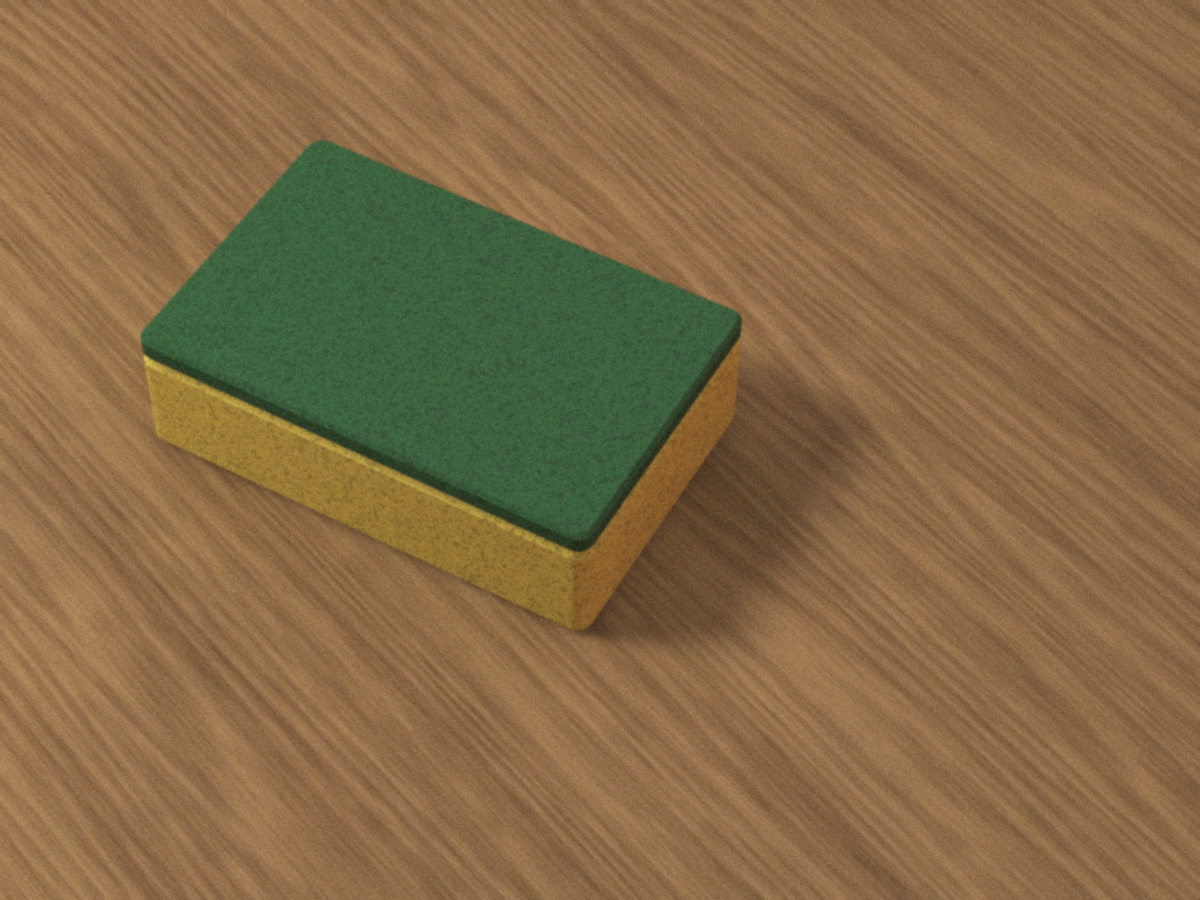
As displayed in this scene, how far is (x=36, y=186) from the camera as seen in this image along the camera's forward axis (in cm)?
67.9

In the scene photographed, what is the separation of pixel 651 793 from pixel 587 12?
24.3cm

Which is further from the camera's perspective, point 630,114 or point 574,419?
point 630,114

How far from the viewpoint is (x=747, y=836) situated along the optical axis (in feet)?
1.850

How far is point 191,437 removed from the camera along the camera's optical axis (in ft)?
2.030

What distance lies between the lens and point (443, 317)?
0.606 metres

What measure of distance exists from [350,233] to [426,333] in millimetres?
35

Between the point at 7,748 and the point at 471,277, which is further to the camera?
the point at 471,277

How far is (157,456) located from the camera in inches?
24.61

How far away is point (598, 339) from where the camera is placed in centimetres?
60.3

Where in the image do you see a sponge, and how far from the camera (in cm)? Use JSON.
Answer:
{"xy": [445, 379], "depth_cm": 59.5}

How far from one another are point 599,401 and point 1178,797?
0.488ft

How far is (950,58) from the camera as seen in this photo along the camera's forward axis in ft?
2.344

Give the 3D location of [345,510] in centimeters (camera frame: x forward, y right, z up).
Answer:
(60.7, -5.7, -1.3)

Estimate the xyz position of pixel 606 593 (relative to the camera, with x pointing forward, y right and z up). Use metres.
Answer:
(0.596, 0.001, -0.031)

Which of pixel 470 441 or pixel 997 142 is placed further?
pixel 997 142

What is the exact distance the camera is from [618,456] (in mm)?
582

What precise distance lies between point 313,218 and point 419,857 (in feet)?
0.506
